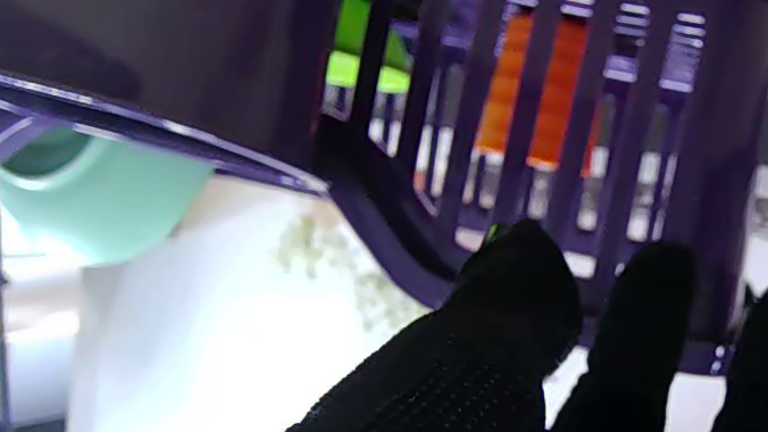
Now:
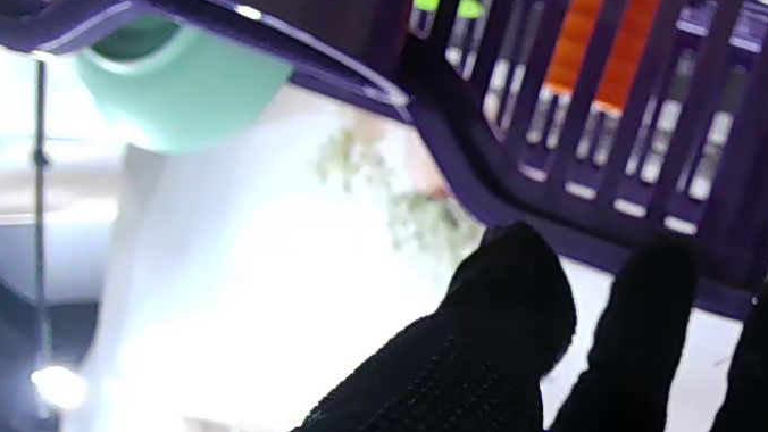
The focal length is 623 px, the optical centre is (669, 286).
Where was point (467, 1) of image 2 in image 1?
[388, 74]
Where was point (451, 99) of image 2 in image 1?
[377, 177]
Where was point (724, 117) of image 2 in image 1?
[663, 164]
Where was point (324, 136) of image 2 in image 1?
[284, 225]
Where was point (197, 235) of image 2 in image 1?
[160, 340]
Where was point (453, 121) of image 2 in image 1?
[381, 199]
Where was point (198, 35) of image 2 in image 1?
[111, 142]
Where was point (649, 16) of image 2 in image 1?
[575, 69]
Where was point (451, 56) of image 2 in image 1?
[373, 133]
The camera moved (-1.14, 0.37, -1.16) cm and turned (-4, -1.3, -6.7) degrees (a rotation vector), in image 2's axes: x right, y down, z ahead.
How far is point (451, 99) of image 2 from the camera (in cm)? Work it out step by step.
Match in image 1: (377, 177)
Lens distortion: small
With the camera's turn undone = (377, 177) rotated by (4, 1.3, 6.7) degrees = (407, 100)
Parallax in x = 407 − 451 = -44 px
Pixels from centre = 407 − 669 = -262 px
Depth = (focal length × move right − pixels from centre × move ahead) / parallax = (623 × (-1.14) − (-262) × (-1.16)) / (-44) = (-710.22 − 303.92) / (-44) = -1014.14 / (-44) = 23.0 cm
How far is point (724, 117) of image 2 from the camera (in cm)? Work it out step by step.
Match in image 1: (663, 164)
Lens distortion: small
With the camera's turn undone = (663, 164) rotated by (4, 1.3, 6.7) degrees = (694, 119)
Parallax in x = 694 − 724 = -30 px
Pixels from centre = 694 − 669 = 25 px
Depth = (focal length × move right − pixels from centre × move ahead) / parallax = (623 × (-1.14) − 25 × (-1.16)) / (-30) = (-710.22 − (-29)) / (-30) = -681.22 / (-30) = 22.7 cm
